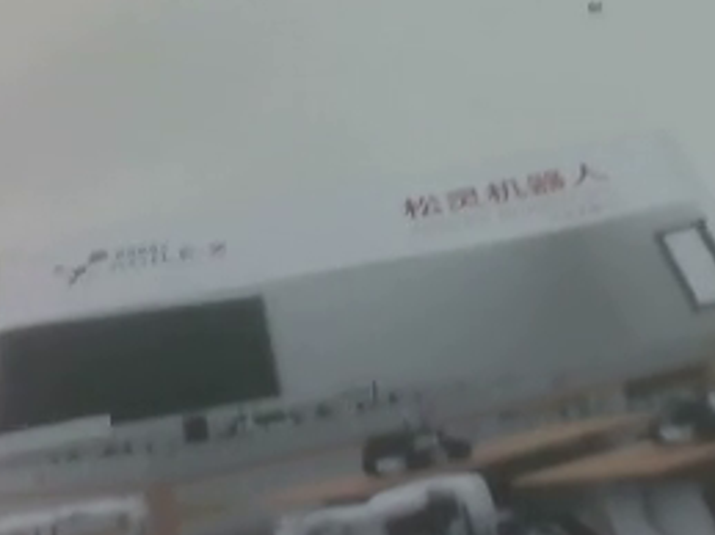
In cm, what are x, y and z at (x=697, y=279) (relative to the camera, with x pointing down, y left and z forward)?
(0.4, -9.5, 46.5)

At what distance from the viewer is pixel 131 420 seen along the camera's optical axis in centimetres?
45.1

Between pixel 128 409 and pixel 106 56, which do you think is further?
pixel 106 56

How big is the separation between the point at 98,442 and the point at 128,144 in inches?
6.47

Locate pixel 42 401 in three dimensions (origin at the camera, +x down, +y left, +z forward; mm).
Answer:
(37, 86, 464)

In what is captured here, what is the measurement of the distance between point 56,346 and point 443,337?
0.372ft

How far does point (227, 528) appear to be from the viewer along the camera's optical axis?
0.41 metres

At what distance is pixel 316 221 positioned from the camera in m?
0.52

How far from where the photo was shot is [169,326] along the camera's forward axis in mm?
485

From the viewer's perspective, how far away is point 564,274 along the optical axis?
47.6 centimetres

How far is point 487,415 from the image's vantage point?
0.43 m

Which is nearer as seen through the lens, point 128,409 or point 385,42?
point 128,409

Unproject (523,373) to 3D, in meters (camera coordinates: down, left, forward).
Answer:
(0.028, -0.044, 0.440)

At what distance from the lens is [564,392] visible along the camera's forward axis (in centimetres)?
43.1

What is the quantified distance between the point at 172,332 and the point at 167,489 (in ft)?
0.23

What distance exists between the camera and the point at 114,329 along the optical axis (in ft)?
1.60

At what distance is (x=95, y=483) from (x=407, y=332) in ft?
0.31

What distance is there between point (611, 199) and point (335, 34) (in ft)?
0.55

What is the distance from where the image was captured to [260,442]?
0.43m

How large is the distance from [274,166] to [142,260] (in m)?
0.06
